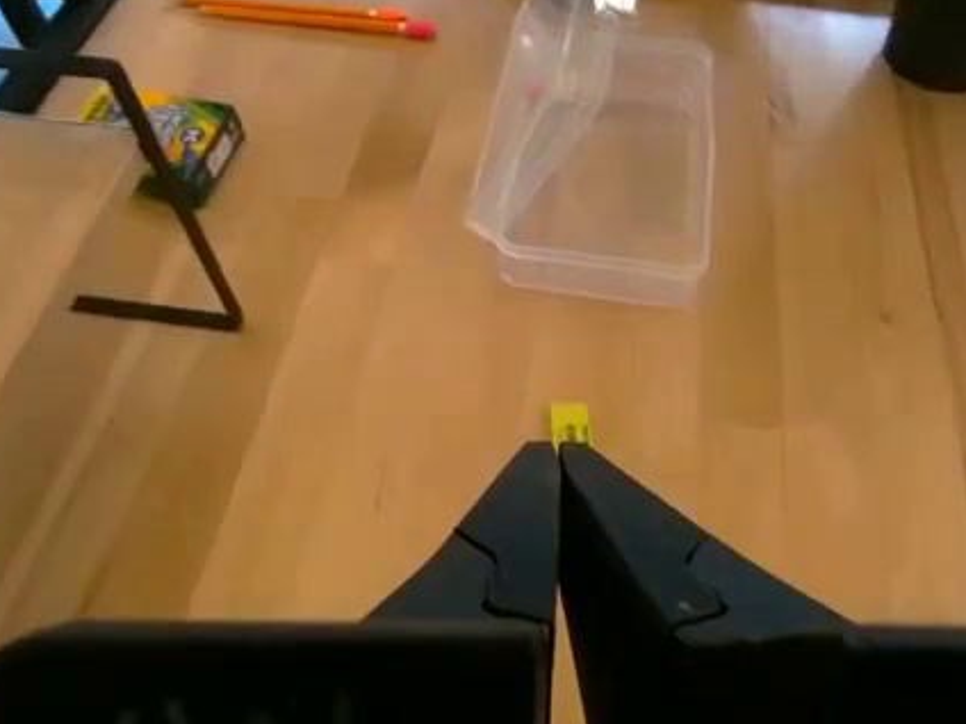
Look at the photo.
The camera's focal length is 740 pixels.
[request] If horizontal pixel positions are counted from the image's right edge, is the black frame rail located at (51, 64)'s value larger or smaller than the gripper's?
[reply] Larger
[request] Suppose the picture were reflected as in a mirror. Where would the black frame rail located at (51, 64) sit relative to the gripper, right or left?
[reply] Right
